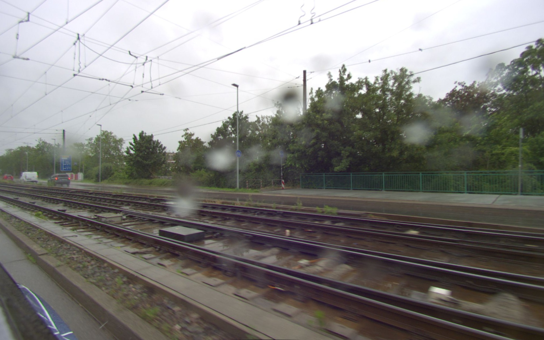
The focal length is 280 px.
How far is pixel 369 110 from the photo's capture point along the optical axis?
22.2 metres

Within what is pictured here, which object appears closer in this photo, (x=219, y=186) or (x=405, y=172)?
(x=405, y=172)

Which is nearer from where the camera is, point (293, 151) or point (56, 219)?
point (56, 219)

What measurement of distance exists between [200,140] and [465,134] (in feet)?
130

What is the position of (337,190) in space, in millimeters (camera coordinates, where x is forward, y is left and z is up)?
(23496, -5761, -1711)

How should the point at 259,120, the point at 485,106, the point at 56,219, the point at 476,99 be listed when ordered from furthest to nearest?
the point at 259,120 > the point at 476,99 > the point at 485,106 > the point at 56,219

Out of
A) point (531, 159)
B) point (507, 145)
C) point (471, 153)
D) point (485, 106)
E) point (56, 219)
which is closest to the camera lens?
point (56, 219)

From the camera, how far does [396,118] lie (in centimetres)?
1857

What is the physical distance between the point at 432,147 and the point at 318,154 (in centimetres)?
782

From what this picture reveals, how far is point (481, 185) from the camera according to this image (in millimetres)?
21334

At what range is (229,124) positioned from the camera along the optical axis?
3545 centimetres

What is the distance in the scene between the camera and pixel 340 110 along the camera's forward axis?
73.6ft

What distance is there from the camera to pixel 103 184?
137ft

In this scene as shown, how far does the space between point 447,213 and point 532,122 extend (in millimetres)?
26565

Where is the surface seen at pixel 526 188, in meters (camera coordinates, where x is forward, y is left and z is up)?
(17.73, -16.19, -1.18)

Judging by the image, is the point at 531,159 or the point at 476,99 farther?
the point at 476,99

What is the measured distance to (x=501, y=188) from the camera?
18729mm

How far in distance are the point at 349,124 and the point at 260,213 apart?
1411 cm

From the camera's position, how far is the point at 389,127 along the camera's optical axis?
19.7 meters

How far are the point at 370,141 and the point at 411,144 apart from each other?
2.52 meters

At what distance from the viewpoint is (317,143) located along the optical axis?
22.5 meters

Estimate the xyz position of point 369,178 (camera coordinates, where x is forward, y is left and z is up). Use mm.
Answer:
(22993, -8256, -714)

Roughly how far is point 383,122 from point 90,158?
80565mm
